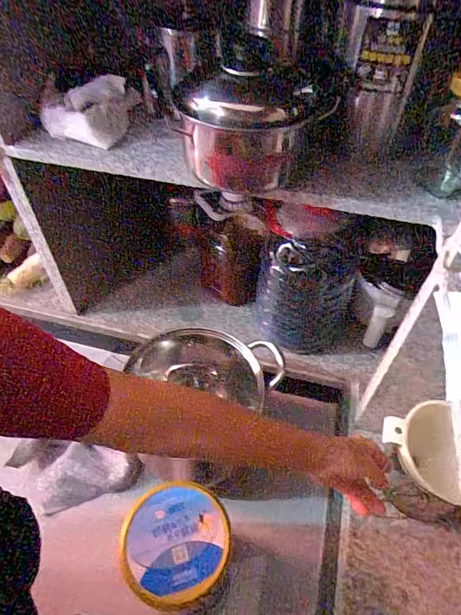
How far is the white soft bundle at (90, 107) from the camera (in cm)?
57.2
